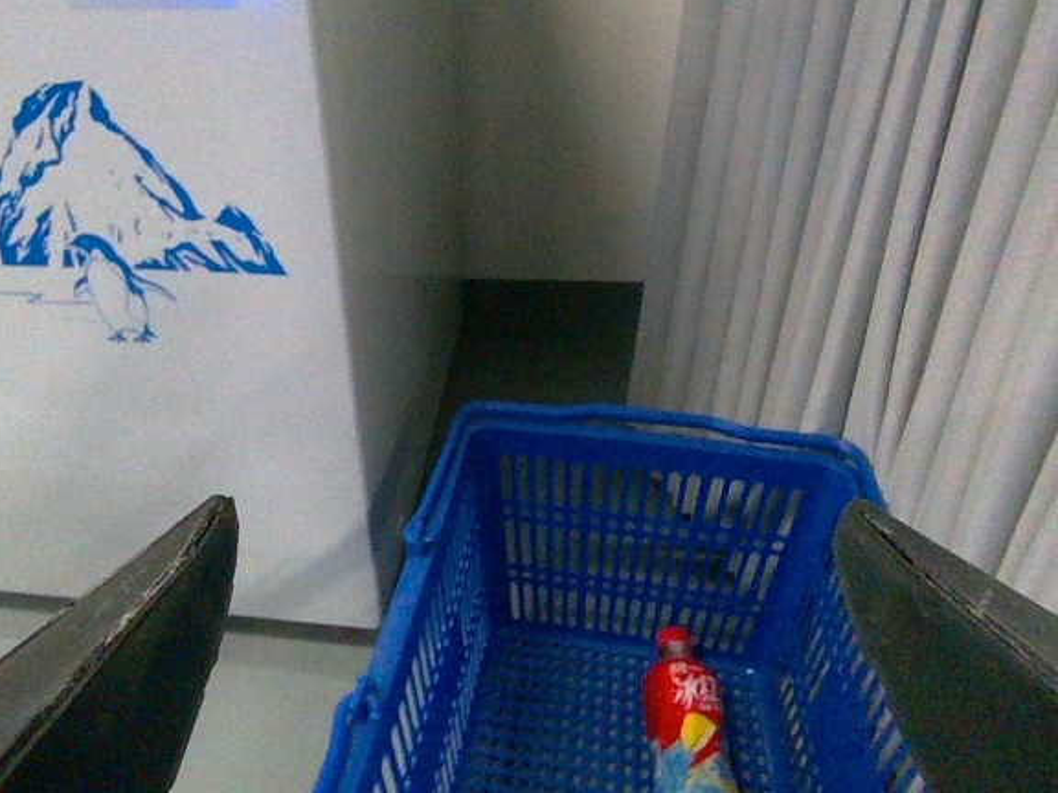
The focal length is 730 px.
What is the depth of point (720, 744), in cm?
56.2
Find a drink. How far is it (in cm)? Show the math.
Position in the image: (680, 722)
Edge pixels: (645, 718), (723, 705)
Span in the image = sqrt((723 - 645)**2 + (718 - 705)**2) = 79 px
True span ~ 6.3 cm
Distance from the camera = focal length * true span / span in the image = 730 * 6.3 / 79 = 58.2 cm
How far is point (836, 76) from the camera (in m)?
0.502
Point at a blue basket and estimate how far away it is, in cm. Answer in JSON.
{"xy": [452, 535], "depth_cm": 55.5}
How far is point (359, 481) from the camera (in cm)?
58.2
